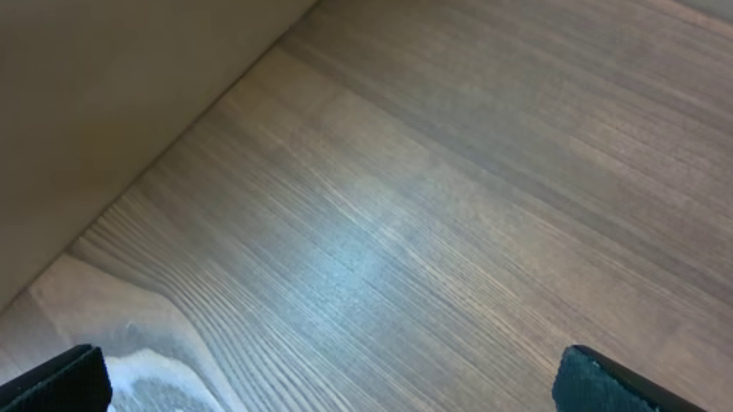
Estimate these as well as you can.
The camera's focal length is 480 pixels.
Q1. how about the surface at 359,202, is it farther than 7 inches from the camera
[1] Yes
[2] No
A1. 1

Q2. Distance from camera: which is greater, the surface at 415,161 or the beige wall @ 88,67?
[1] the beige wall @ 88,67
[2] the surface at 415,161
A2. 2

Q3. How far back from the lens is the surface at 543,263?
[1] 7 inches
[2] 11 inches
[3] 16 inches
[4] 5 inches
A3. 3

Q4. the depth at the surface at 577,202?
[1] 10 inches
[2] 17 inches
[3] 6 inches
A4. 2

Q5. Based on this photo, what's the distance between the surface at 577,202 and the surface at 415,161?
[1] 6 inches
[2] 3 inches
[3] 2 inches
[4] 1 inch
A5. 1

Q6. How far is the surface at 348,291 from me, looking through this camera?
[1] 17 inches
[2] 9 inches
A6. 1

